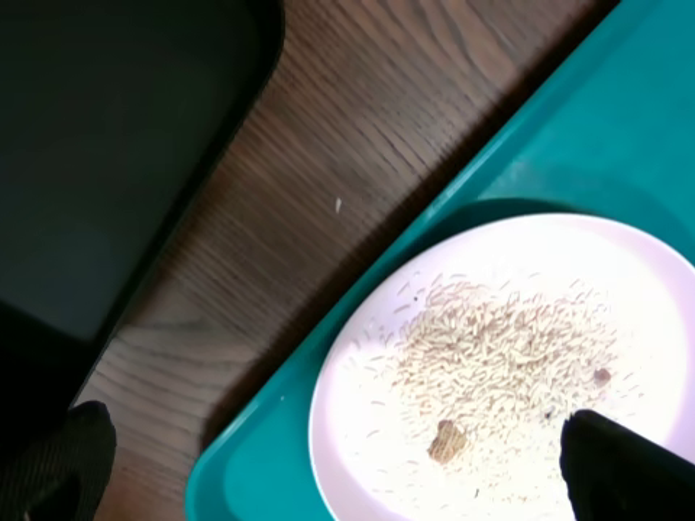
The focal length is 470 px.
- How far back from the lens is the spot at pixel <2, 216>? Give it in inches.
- Close to 7.1 inches.
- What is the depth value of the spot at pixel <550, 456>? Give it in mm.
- 225 millimetres.
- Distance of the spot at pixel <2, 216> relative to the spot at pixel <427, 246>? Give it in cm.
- Looks like 16.8 centimetres.
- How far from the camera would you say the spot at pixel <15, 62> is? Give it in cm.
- Close to 16.6 centimetres.
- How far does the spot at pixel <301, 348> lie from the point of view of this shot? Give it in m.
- I'd estimate 0.191 metres.
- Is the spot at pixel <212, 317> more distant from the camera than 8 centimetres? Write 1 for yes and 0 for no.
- 1
